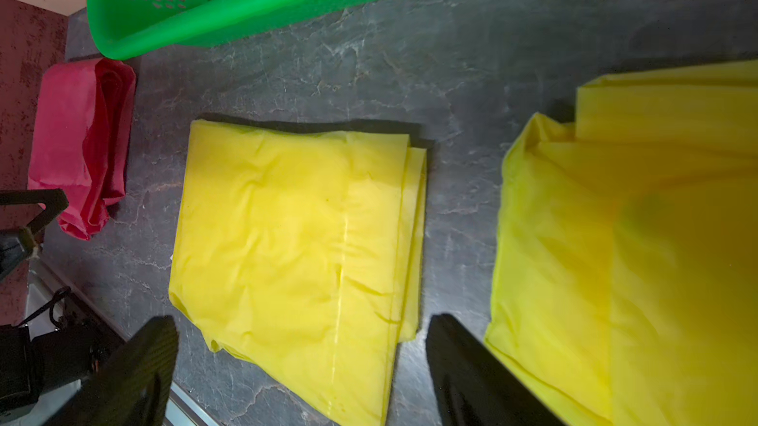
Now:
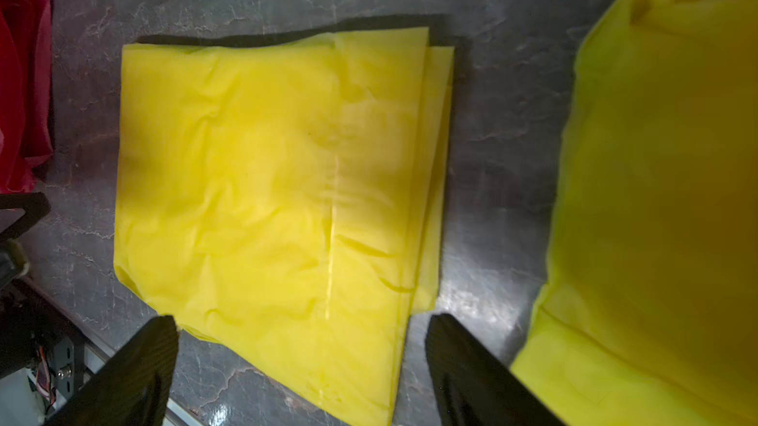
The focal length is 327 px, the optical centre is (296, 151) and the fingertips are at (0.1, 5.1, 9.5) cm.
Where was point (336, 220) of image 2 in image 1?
[344, 265]
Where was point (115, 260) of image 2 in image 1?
[170, 287]
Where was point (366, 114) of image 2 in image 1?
[366, 189]
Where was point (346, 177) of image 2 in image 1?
[352, 234]
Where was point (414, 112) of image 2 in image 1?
[398, 191]
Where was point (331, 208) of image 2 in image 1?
[341, 256]
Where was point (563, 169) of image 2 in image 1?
[499, 240]
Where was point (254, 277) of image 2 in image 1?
[281, 307]
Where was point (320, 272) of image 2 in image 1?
[332, 305]
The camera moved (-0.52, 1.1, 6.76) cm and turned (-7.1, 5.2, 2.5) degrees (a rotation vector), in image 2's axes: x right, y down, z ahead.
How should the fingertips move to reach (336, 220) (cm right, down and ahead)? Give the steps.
Match in image 1: (344, 265)
Lens distortion: small
With the camera's turn undone = (344, 265) rotated by (7.1, -5.2, -2.5) degrees = (317, 219)
Disparity in x = 317 - 336 = -19 px
Pixels from centre = 317 - 296 = 21 px
Depth = (focal length · move right - pixels from centre · move ahead) / disparity = (327 · (-0.52) - 21 · 6.76) / (-19) = (-170.04 - 141.96) / (-19) = -312 / (-19) = 16.4 cm
Right of the camera ≈ 2.0 cm
Down from the camera ≈ 3.2 cm
From the fingertips = (right, down, depth) - fingertips = (2.0, 3.2, 16.4) - (0.1, 5.1, 9.5) = (1.9, -1.9, 6.9) cm
Between the fingers? no
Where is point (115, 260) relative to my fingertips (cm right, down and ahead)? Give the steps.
Match in image 1: (170, 287)
Lens distortion: small
With the camera's turn undone = (170, 287) rotated by (7.1, -5.2, -2.5) degrees = (146, 252)
Disparity in x = 146 - 115 = 31 px
Pixels from centre = 146 - 296 = -150 px
Depth = (focal length · move right - pixels from centre · move ahead) / disparity = (327 · (-0.52) - (-150) · 6.76) / 31 = (-170.04 - (-1014)) / 31 = 843.96 / 31 = 27.2 cm
Right of the camera ≈ -15.1 cm
Down from the camera ≈ 8.4 cm
From the fingertips = (right, down, depth) - fingertips = (-15.1, 8.4, 27.2) - (0.1, 5.1, 9.5) = (-15.2, 3.3, 17.7) cm
Between the fingers? no
